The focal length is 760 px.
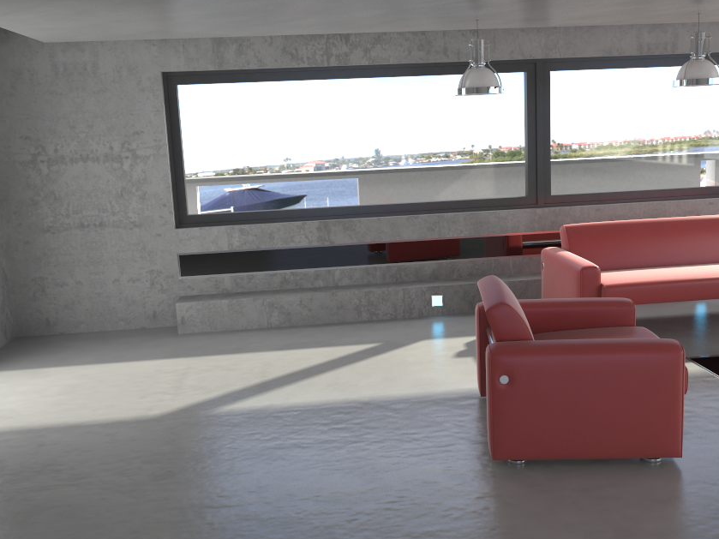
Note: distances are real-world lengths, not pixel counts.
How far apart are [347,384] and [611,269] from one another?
2862 mm

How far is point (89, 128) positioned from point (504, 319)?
188 inches

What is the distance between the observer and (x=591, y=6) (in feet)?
17.4

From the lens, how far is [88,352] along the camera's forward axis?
683 cm

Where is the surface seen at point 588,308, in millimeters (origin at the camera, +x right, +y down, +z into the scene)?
(1498, 258, 4939)

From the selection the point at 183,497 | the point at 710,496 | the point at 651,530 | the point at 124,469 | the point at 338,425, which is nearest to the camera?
the point at 651,530

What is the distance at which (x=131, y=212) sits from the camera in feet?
24.2

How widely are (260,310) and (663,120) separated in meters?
4.57

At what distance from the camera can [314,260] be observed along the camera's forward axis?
7.61m

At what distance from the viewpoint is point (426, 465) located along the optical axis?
424 centimetres

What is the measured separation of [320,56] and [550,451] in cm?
458

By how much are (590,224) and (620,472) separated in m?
3.44

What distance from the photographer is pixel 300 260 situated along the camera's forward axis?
24.9 ft

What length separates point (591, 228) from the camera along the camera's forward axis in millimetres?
6992

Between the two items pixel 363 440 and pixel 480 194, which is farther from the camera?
pixel 480 194

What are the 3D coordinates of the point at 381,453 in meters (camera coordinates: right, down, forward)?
(0.13, 1.06, 4.42)

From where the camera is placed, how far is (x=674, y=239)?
6.98 m

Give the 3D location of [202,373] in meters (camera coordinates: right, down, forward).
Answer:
(-1.24, 0.82, 6.08)

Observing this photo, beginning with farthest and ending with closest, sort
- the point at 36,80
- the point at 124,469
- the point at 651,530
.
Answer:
the point at 36,80 → the point at 124,469 → the point at 651,530

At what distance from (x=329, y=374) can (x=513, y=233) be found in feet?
9.28

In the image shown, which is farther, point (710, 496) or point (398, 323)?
point (398, 323)

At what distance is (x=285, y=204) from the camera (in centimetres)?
763

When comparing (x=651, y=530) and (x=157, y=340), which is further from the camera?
(x=157, y=340)
